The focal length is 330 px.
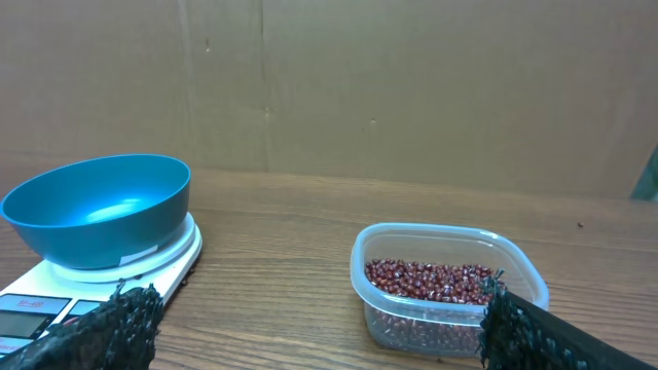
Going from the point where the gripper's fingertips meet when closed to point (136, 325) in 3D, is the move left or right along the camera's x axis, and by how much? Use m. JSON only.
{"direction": "left", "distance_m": 0.047}

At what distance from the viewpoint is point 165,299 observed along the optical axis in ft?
1.048

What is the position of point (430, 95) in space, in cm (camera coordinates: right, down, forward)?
(17.4, -14.7, 55.7)

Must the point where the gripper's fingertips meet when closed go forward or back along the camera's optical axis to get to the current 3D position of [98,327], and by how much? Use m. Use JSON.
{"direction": "back", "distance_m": 0.025}

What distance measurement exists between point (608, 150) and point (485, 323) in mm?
637

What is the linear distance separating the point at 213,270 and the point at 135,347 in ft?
1.035

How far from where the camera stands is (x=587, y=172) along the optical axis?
1.900 feet

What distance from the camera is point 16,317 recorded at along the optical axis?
29.2cm

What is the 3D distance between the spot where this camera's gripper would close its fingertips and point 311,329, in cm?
23.9

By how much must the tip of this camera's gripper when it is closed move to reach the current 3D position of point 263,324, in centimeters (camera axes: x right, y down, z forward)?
(-5.9, 9.8, 22.0)

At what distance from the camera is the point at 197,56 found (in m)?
0.575

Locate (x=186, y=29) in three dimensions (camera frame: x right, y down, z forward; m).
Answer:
(-0.235, -0.259, 0.559)

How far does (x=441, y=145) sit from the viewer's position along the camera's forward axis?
23.21 inches

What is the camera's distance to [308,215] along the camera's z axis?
0.502 meters

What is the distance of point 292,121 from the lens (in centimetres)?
60.4

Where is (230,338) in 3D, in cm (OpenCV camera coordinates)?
(-8.6, 14.0, 30.0)

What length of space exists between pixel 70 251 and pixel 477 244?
38.0 centimetres

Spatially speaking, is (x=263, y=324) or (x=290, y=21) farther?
(x=290, y=21)

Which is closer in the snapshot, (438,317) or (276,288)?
(438,317)

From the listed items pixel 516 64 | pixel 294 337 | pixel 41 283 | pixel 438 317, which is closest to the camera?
pixel 438 317

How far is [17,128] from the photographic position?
678 mm

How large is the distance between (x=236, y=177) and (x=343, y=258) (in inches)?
11.85

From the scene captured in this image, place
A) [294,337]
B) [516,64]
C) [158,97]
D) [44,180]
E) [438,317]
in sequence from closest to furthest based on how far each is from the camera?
[438,317]
[294,337]
[44,180]
[516,64]
[158,97]

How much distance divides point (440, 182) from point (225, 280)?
0.423m

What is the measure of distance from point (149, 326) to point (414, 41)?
543 mm

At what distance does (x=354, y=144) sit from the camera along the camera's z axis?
0.607 metres

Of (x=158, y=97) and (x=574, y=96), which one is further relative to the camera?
(x=158, y=97)
